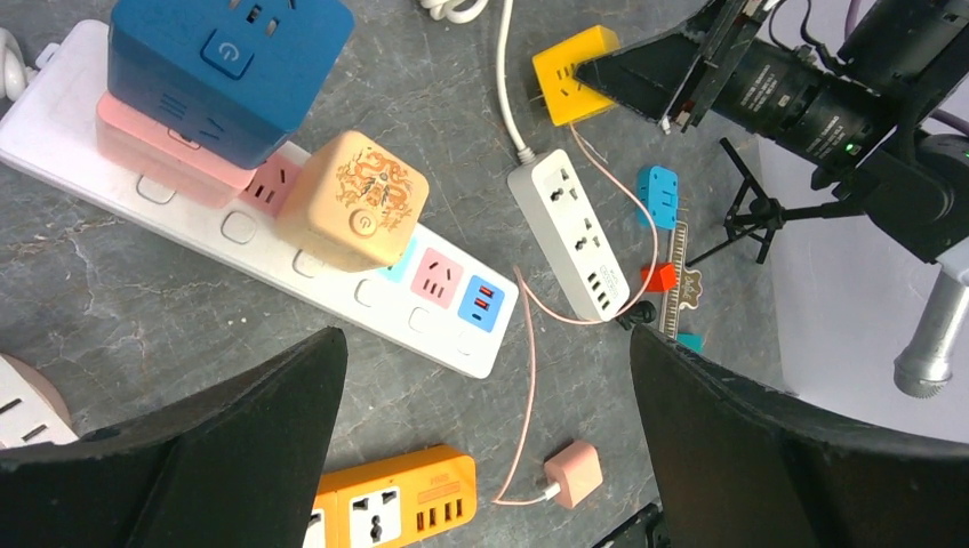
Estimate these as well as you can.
- Reading across the image the way English is read, which one comes later, the orange power strip near column 392, row 501 or the yellow plug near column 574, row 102?
- the yellow plug
- With y measured upward from the image's bottom edge, which of the yellow plug or the orange power strip near column 392, row 501 comes first when sorting by y ascending?
- the orange power strip
- Scanning the image from right to left, is the orange power strip near column 392, row 501 passed before the white power strip near column 543, row 182?
- no
